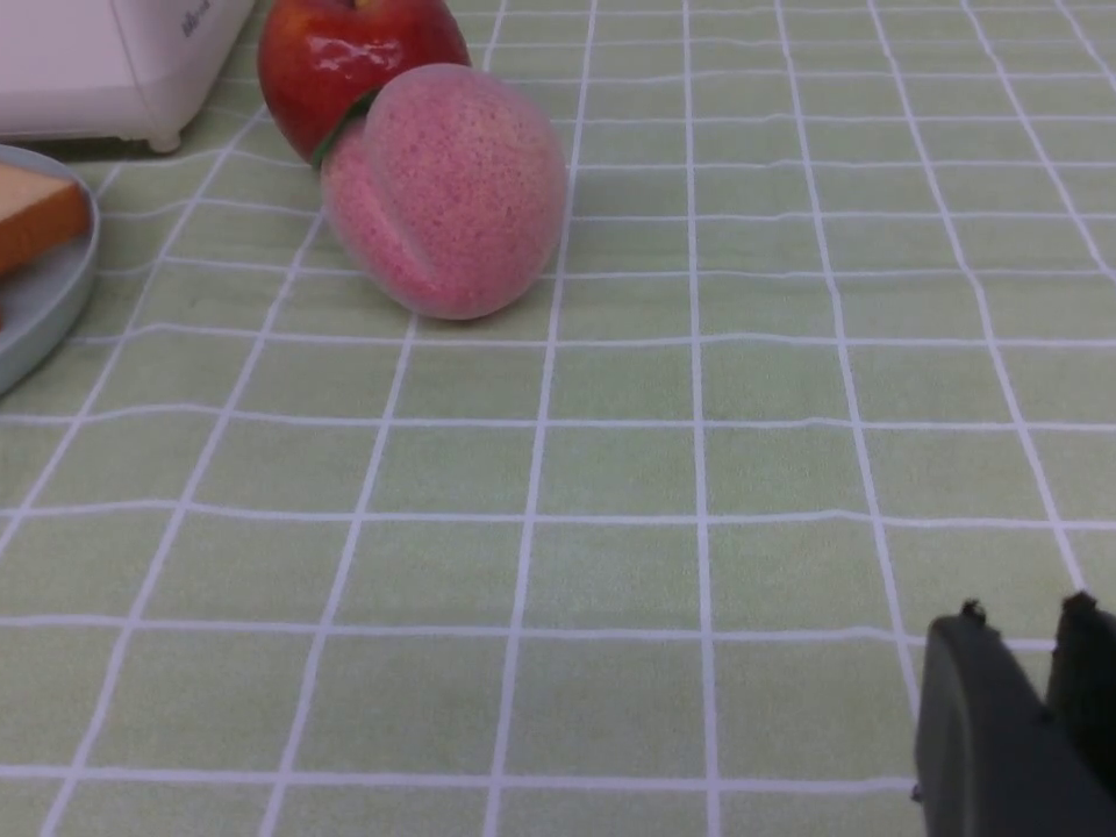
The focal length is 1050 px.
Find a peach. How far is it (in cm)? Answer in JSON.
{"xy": [444, 166], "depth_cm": 31.8}
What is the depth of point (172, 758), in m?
0.242
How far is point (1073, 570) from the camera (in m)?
0.276
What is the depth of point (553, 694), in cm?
25.2
